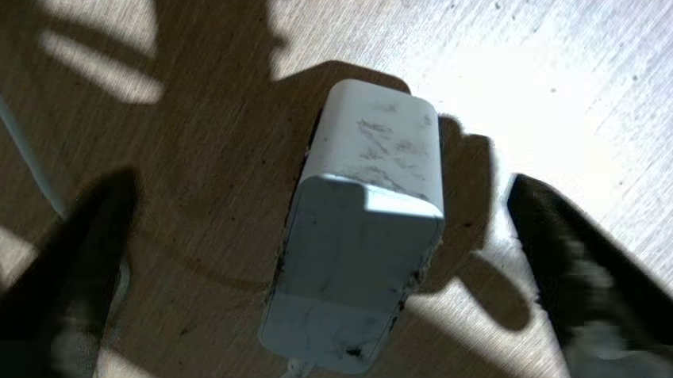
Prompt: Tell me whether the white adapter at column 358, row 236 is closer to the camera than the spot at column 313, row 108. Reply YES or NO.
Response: YES

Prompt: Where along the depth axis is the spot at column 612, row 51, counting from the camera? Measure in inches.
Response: 6.0 inches

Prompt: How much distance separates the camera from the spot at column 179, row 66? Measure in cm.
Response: 16.2 centimetres

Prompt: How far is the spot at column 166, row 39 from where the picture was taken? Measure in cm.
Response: 15.9 centimetres

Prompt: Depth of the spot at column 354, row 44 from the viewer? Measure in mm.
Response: 156 millimetres

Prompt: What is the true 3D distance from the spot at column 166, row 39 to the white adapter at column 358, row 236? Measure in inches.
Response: 3.9 inches

